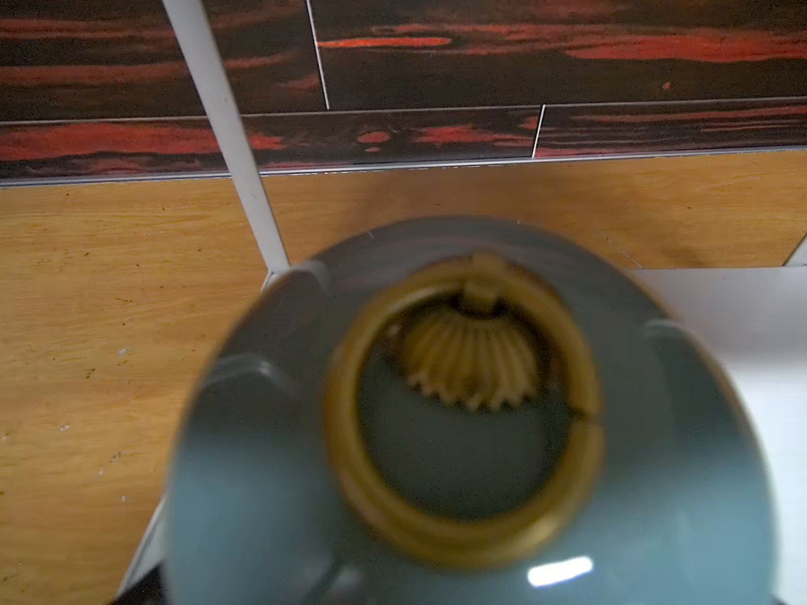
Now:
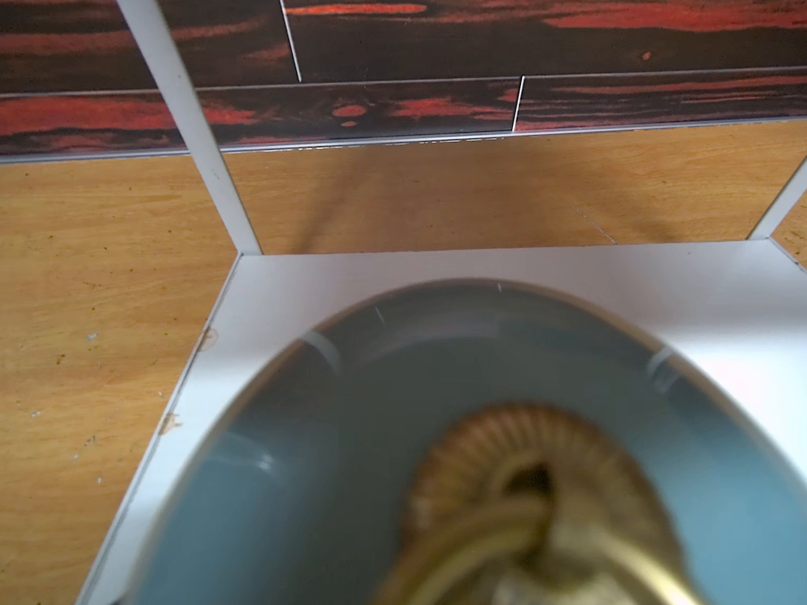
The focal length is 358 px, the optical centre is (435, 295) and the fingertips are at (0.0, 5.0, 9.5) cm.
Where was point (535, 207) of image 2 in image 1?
[558, 231]
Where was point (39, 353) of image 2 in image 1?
[70, 367]
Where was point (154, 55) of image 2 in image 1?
[204, 80]
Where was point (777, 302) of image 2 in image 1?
out of view
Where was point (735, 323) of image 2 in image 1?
[779, 352]
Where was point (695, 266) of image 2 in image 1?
[730, 292]
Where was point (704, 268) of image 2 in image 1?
[740, 295]
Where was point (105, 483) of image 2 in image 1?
[130, 502]
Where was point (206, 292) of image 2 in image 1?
[234, 309]
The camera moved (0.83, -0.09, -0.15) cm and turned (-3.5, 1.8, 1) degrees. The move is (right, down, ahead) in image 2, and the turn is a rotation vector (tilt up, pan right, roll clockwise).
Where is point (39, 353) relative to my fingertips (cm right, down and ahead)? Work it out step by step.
Same point in image 1: (70, 367)
Lens distortion: small
With the camera's turn undone = (70, 367) rotated by (3.5, -1.8, -1) degrees = (52, 353)
Parallax in x = 52 - 39 = 13 px
Pixels from centre = 52 - 435 = -383 px
Depth = (focal length · move right - pixels from centre · move ahead) / parallax = (358 · 0.83 - (-383) · (-0.15)) / 13 = (297.14 - 57.45) / 13 = 239.69 / 13 = 18.4 cm
Right of the camera ≈ -20.5 cm
Down from the camera ≈ 2.8 cm
Offset = (right, down, depth) - fingertips = (-20.5, 2.8, 18.4) - (0.0, 5.0, 9.5) = (-20.5, -2.2, 8.9) cm
If I closed now, would that point be between the fingertips? no
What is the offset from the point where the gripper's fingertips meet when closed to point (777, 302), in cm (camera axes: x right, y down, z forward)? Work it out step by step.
Same point in image 1: out of view, so can't triangulate
Depth ≈ 16.5 cm
Right of the camera = (x - centre x) · depth / focal length = (777 - 435) · 16.5 / 358 = 15.8 cm
Down from the camera = (y - centre y) · depth / focal length = (302 - 295) · 16.5 / 358 = 0.3 cm
Offset = (right, down, depth) - fingertips = (15.8, 0.3, 16.5) - (0.0, 5.0, 9.5) = (15.8, -4.7, 7.0) cm
If I closed now, would that point be between the fingertips? no
